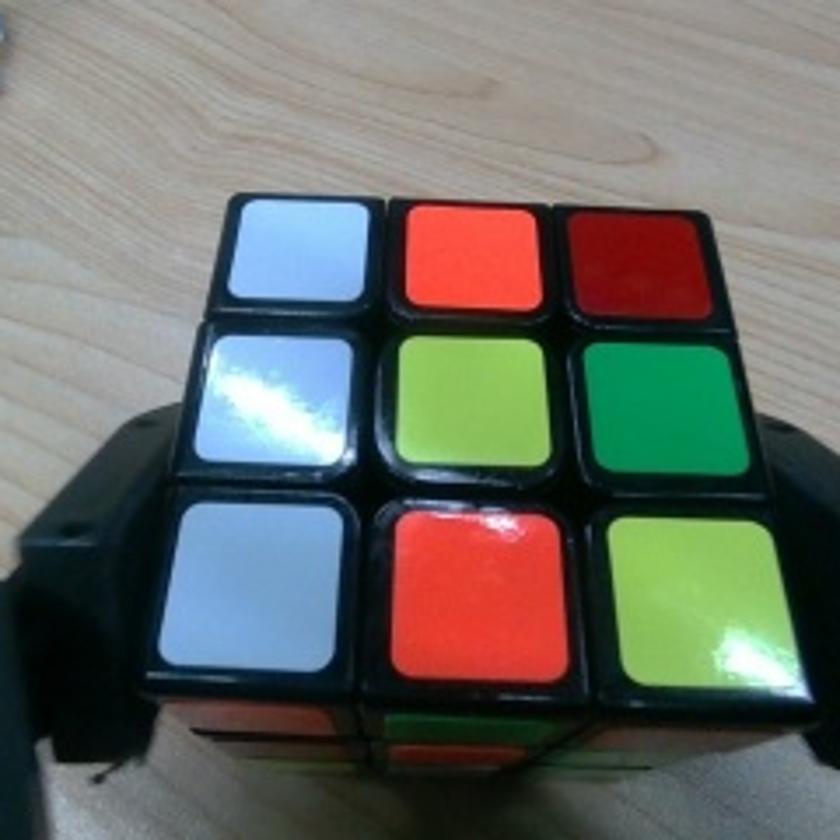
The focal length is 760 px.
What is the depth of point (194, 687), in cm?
5.7
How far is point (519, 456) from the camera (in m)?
0.064
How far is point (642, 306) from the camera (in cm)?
7.1
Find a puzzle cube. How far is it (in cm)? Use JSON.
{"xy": [474, 456], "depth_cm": 6.4}
